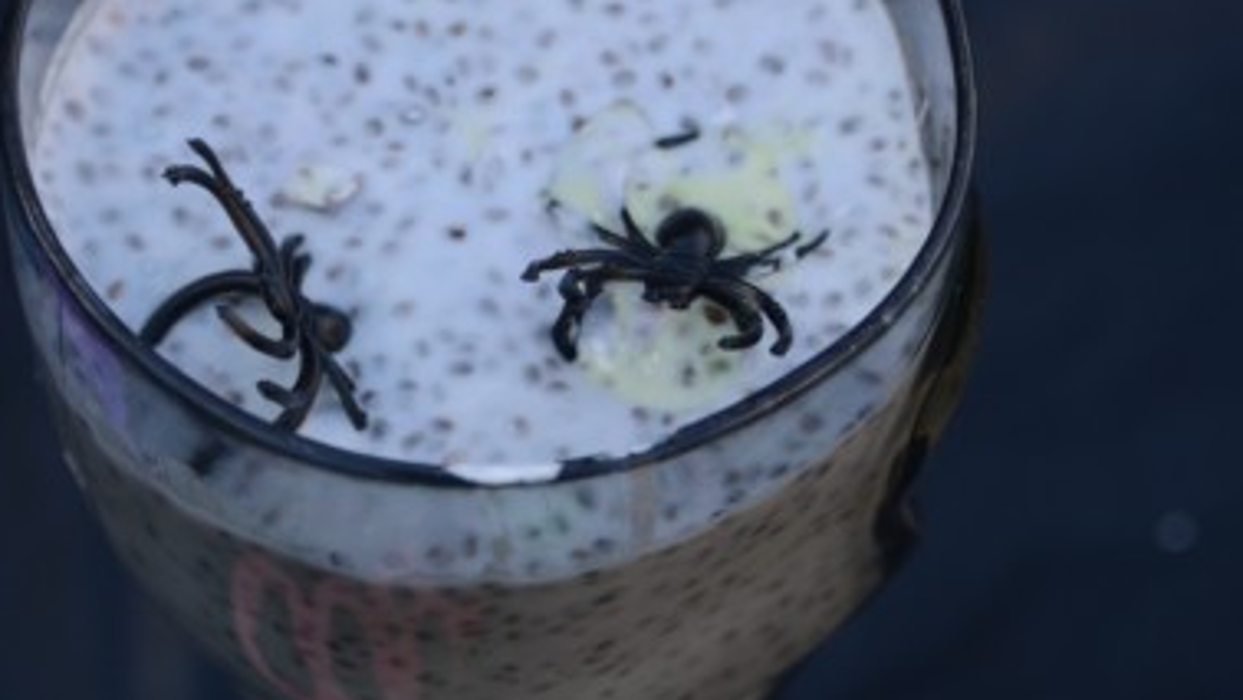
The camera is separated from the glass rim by 13.5 in.
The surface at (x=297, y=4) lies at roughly 15.3 in from the camera.
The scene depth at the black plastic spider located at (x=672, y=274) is 14.2 in.
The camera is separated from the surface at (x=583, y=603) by 14.1 in.
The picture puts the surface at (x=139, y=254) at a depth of 14.6 in.
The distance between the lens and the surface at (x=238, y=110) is 15.0 in.
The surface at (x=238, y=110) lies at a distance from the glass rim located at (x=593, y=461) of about 2.2 in.
